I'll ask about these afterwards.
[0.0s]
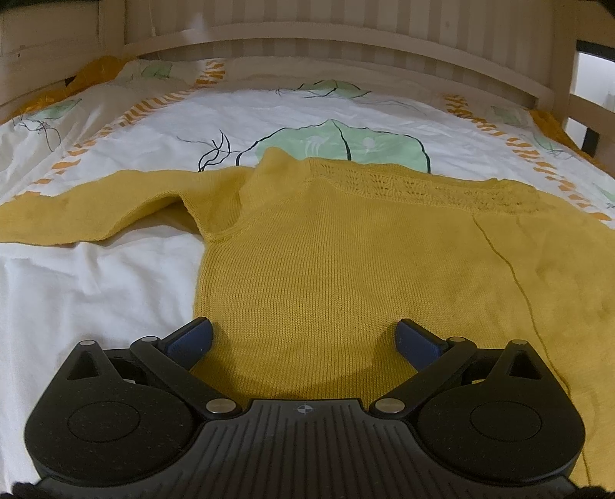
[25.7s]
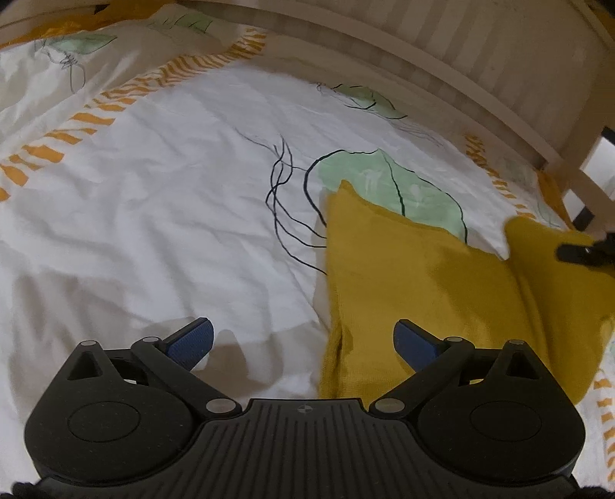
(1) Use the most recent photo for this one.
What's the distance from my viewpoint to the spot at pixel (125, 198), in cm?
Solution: Approximately 18.6 cm.
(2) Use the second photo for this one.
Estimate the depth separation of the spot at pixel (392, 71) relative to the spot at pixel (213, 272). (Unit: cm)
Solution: Around 63.1 cm, I think.
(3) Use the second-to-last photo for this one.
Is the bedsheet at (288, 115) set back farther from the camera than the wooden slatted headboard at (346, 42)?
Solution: no
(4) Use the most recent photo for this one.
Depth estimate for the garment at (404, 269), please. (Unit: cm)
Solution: Maybe 23.8 cm.
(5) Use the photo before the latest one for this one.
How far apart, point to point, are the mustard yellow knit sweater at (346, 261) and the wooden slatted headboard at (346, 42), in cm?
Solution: Roughly 96.8 cm in a straight line.
